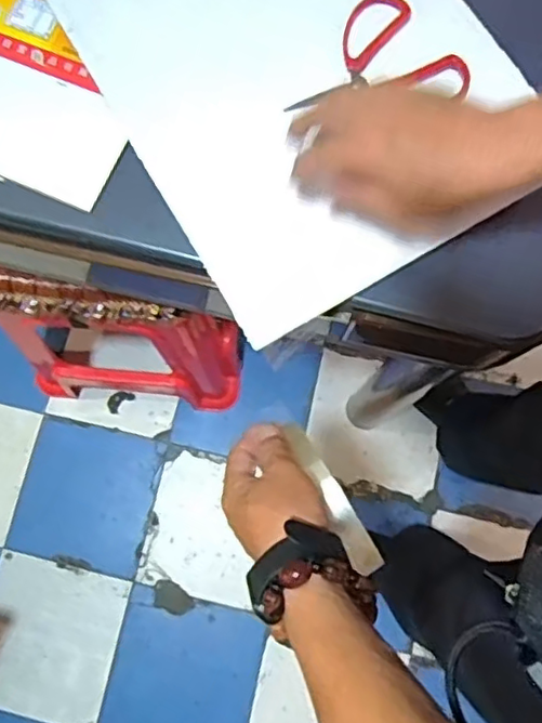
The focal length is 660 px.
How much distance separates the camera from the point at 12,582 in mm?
1188

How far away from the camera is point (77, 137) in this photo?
53.0 cm

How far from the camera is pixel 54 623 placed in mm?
1179

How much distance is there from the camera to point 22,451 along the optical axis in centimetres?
122.2

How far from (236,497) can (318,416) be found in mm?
825

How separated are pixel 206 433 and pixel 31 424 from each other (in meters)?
0.327

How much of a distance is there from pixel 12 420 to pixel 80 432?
0.131 m

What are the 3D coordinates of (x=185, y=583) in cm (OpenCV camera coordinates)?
(-15.2, 38.9, 120.1)

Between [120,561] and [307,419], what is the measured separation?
0.428 metres

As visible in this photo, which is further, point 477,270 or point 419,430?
point 419,430

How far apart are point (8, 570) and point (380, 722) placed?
1045 mm

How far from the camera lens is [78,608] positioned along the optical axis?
1184 mm

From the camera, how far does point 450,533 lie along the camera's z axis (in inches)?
48.52

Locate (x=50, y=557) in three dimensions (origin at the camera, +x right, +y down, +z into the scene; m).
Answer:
(-0.395, 0.348, 1.200)

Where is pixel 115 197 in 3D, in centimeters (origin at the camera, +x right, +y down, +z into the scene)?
(-12.6, -13.3, 52.1)

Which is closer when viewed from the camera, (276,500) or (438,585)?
(276,500)

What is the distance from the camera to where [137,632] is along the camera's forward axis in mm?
1184

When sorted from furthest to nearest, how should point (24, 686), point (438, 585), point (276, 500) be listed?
point (24, 686) → point (438, 585) → point (276, 500)

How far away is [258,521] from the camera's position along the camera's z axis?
430 millimetres

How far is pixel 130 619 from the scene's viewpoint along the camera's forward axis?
1.190 metres

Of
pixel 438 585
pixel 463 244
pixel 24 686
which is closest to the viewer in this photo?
pixel 463 244

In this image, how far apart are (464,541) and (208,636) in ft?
1.566

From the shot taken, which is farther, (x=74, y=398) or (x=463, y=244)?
(x=74, y=398)
